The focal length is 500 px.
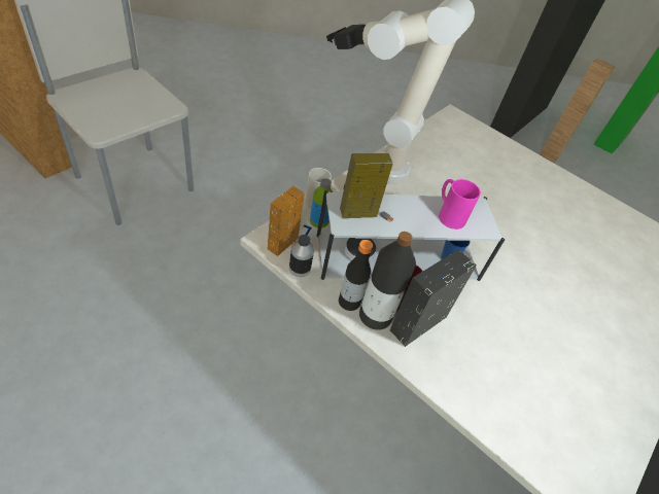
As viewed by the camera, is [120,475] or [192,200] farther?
[192,200]

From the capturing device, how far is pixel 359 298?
1269 mm

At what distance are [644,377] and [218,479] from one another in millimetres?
1288

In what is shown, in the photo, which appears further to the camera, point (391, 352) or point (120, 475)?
point (120, 475)

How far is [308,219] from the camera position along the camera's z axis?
1495 mm

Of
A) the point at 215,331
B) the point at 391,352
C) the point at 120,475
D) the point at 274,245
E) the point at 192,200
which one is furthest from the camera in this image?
the point at 192,200

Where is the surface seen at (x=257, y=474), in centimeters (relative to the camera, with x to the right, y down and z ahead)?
(-23.6, 75.1, 163.7)

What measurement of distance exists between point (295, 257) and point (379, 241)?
11.61 inches

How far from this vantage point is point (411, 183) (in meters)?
1.67

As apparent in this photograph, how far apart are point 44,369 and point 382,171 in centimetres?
142.4

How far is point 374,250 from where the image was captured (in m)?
1.39

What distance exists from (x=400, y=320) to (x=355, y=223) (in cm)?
26.6

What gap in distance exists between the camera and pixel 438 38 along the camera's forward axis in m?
1.28

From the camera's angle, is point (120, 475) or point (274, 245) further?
point (120, 475)

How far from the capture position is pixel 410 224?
1289mm

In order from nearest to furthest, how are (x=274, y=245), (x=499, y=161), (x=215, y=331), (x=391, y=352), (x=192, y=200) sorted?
(x=391, y=352), (x=274, y=245), (x=499, y=161), (x=215, y=331), (x=192, y=200)

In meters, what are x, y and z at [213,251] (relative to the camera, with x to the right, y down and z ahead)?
(-0.517, 0.021, 2.219)

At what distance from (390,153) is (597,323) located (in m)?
0.78

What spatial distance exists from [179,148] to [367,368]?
1.54m

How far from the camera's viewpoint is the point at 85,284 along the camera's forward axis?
6.621 feet

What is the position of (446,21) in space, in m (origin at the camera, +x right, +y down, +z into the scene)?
(0.292, -0.565, 1.242)

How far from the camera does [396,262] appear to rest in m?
1.09

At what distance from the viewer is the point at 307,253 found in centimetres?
128.6
